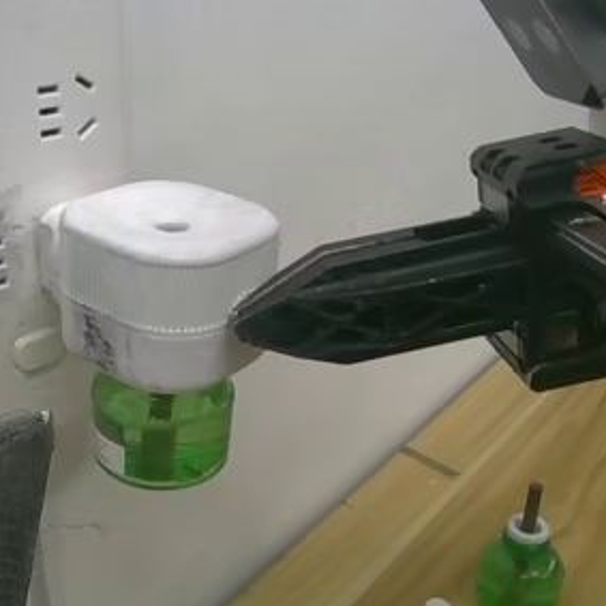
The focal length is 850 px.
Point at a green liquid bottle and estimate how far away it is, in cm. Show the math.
Pixel: (159, 442)
Edge pixels: (94, 429), (228, 438)
Size in pixels = √((228 − 94)² + (438 − 429)²) = 134 px
Physical size ≈ 3.8 cm
Depth = focal length × physical size / size in pixels = 850 × 3.8 / 134 = 24.1 cm
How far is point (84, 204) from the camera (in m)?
0.233
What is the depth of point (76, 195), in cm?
25.1
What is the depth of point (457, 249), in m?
0.205
